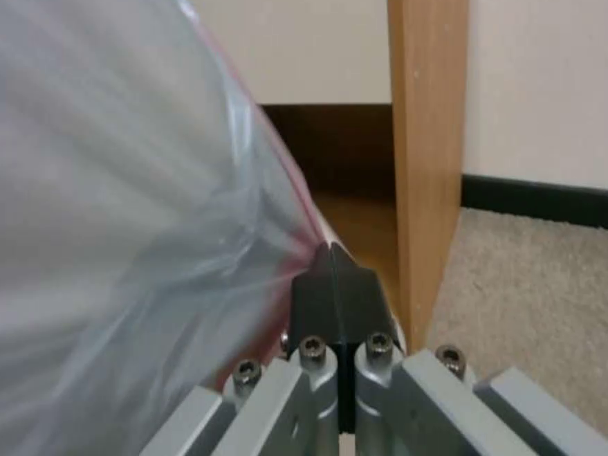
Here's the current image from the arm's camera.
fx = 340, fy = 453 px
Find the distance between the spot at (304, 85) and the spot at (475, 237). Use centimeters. Approx. 38.1 cm
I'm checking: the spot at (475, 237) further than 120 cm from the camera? No
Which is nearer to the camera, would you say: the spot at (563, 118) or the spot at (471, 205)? The spot at (563, 118)
